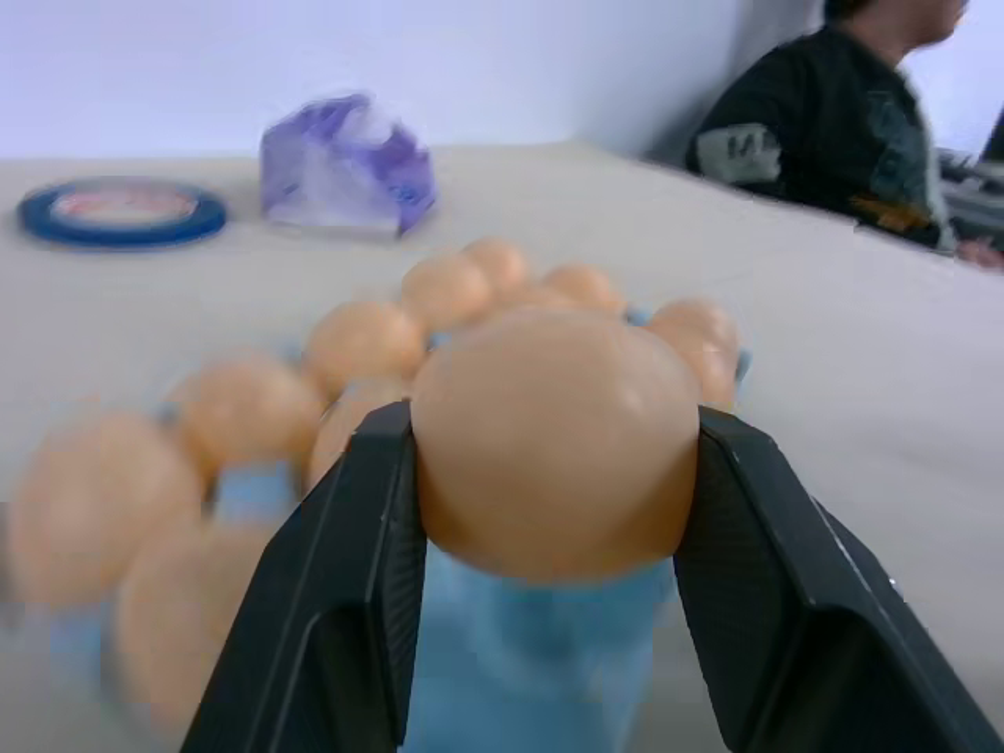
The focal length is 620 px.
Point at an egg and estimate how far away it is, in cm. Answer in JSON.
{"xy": [556, 416], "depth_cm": 7.9}
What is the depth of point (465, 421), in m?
0.081
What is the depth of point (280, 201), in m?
0.430
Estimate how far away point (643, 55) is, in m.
0.885
